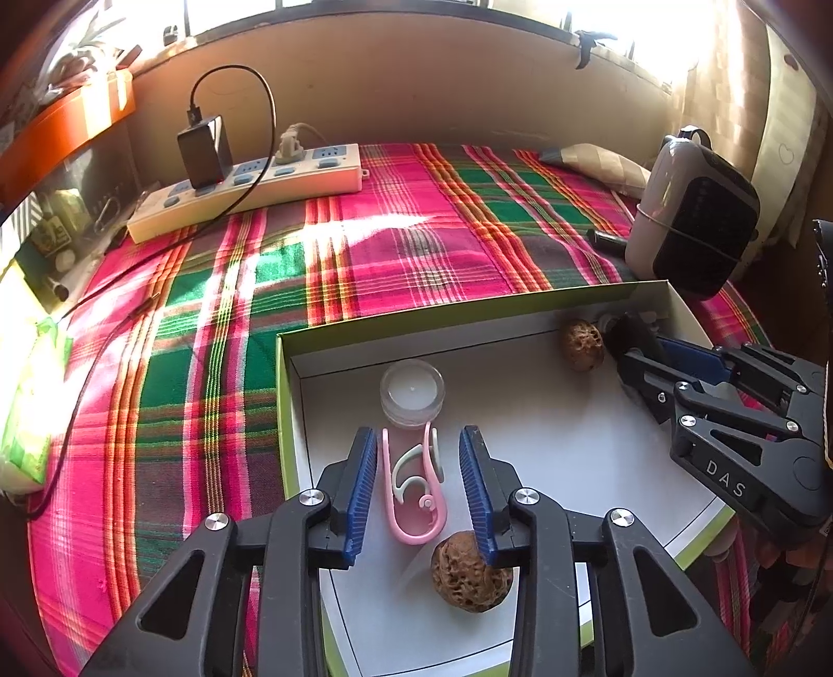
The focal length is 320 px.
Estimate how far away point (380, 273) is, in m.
0.20
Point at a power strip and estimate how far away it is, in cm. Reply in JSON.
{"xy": [331, 170], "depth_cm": 24.2}
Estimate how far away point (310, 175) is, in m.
0.24
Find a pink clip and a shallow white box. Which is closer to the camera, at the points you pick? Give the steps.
Pink clip: pixel (417, 520), depth ≈ 10.6 cm
Shallow white box: pixel (577, 440), depth ≈ 14.1 cm
Compare the depths: 10.6 < 14.1
Closer: pink clip
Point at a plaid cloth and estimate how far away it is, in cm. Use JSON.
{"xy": [175, 436], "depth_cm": 12.8}
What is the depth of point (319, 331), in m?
0.13
